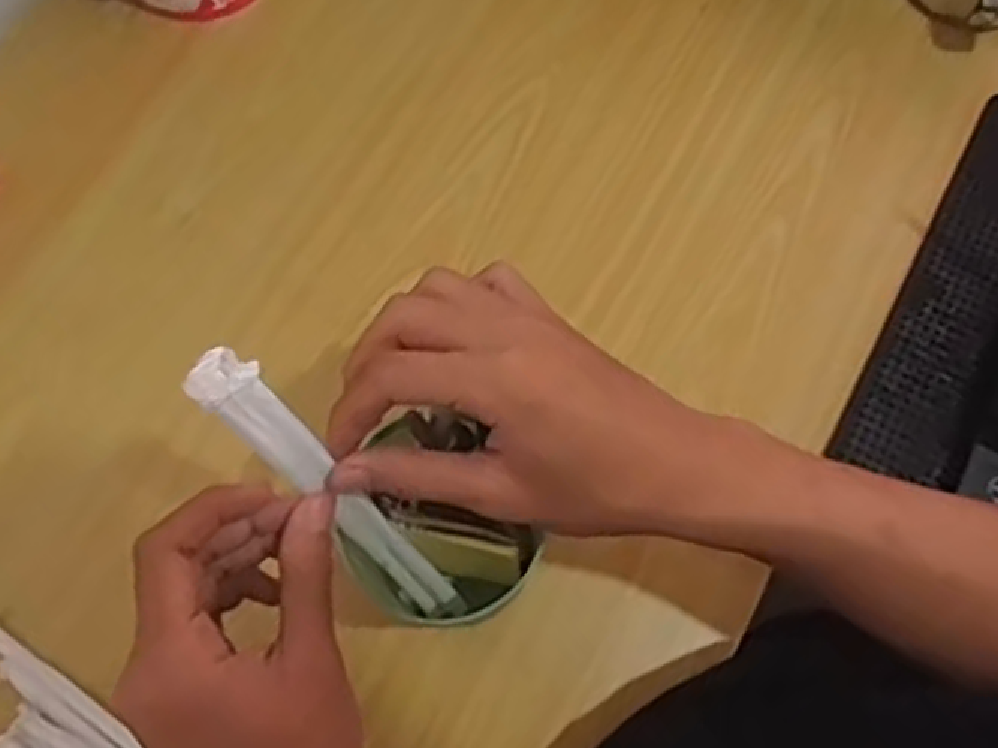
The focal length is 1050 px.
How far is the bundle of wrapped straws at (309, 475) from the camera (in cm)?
42.9
